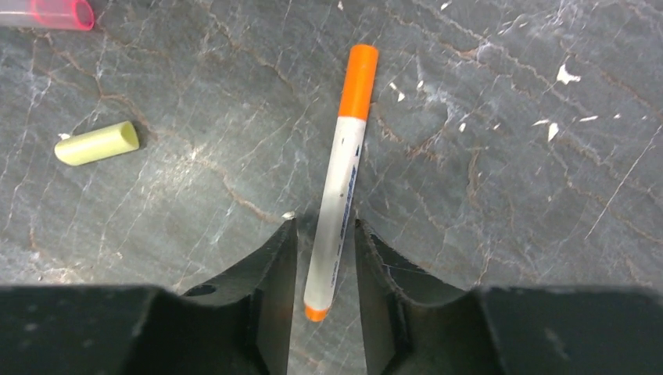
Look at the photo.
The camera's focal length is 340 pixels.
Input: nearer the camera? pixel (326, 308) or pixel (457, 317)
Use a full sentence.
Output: In this photo, of pixel (326, 308) and pixel (457, 317), the one closer to the camera is pixel (457, 317).
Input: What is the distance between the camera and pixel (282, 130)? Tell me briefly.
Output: Pixel (282, 130) sits 6.0 in from the camera.
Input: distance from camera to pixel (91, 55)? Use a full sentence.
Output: Seen from the camera, pixel (91, 55) lies at a depth of 5.8 in.
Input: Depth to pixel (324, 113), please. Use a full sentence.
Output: Judging by eye, pixel (324, 113) is 6.0 in from the camera.
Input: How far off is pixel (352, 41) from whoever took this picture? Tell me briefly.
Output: Along the camera's viewing axis, pixel (352, 41) is 5.8 in out.
